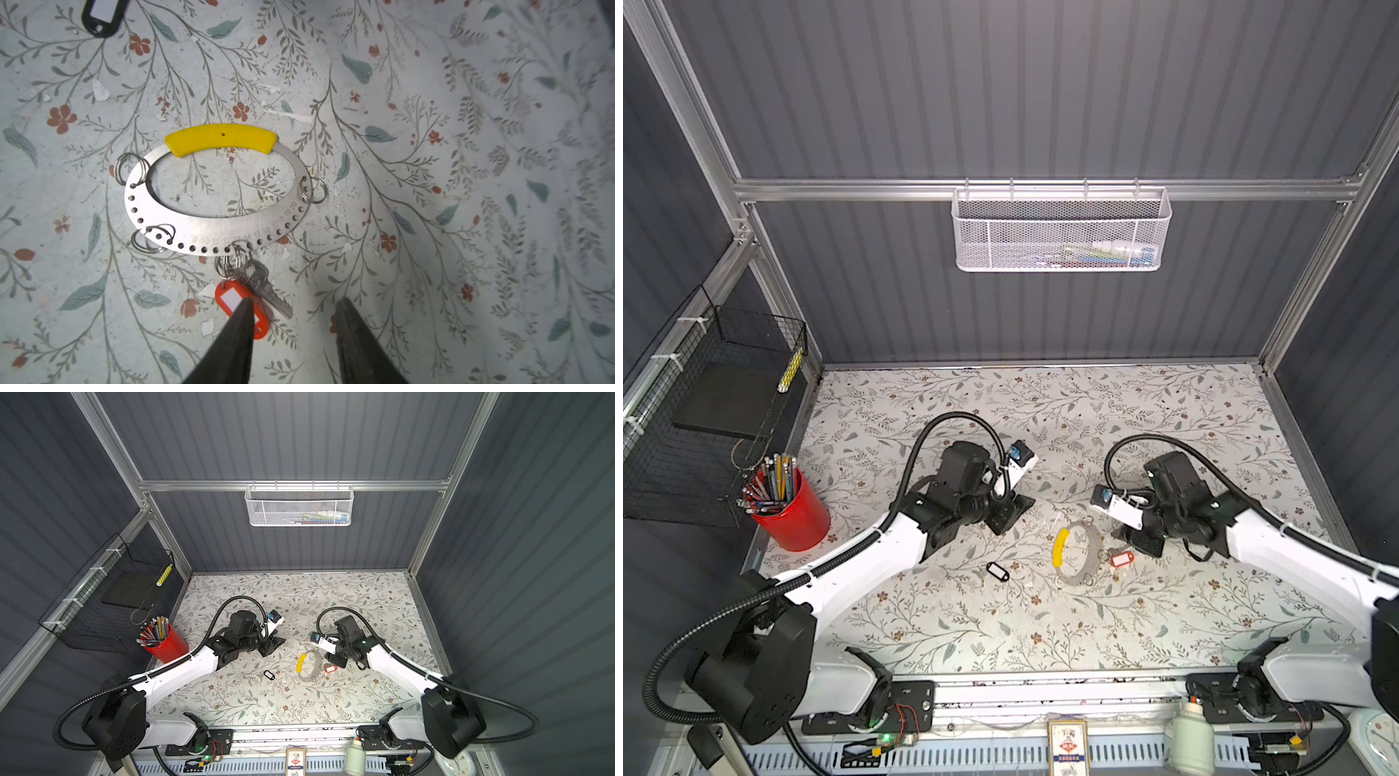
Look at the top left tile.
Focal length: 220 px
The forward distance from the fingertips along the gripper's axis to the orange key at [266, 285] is 5.5 cm.
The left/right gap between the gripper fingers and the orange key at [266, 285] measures 2.1 cm left.
